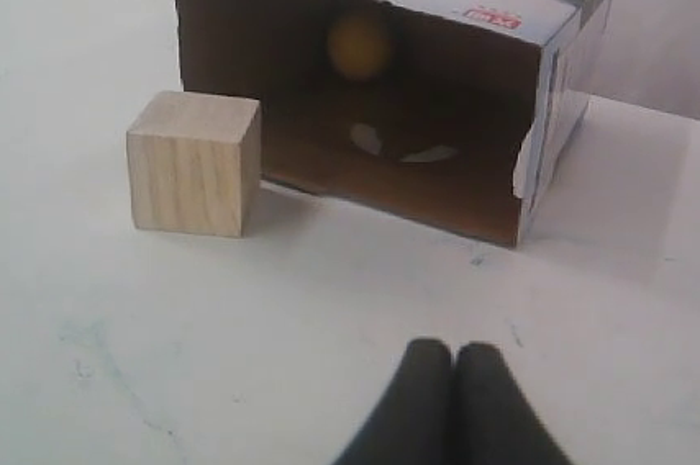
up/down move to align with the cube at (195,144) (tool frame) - 58 millimetres down
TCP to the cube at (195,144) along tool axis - 316 millimetres
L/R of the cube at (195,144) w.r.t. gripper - left
